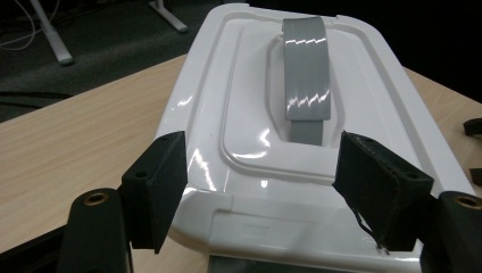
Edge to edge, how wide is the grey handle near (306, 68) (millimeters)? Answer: approx. 25 mm
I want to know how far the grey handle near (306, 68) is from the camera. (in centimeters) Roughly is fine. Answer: approx. 14 cm
